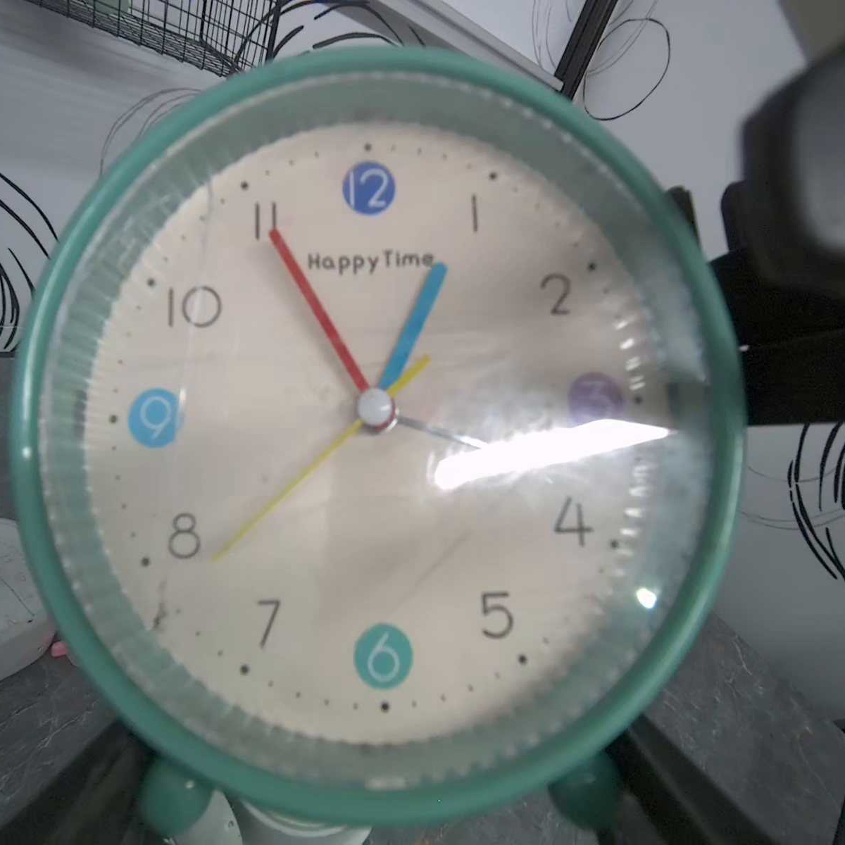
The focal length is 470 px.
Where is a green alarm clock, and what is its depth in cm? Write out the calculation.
Pixel: (379, 403)
Endpoints: (13, 450), (745, 423)
Apparent span = √((745 − 13)² + (450 − 423)²) = 732 px
Actual span ≈ 12.9 cm
Distance = focal length × actual span ÷ apparent span = 470 × 12.9 ÷ 732 = 8.3 cm
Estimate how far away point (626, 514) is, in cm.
8.7
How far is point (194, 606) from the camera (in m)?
0.09
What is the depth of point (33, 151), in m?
0.45
